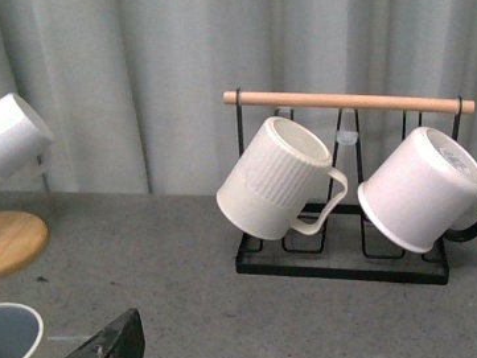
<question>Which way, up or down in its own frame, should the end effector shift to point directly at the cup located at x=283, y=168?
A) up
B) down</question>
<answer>B</answer>
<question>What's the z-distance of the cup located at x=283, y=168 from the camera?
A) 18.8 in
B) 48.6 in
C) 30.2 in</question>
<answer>A</answer>
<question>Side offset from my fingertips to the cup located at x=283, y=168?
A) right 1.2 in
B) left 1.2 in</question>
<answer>B</answer>
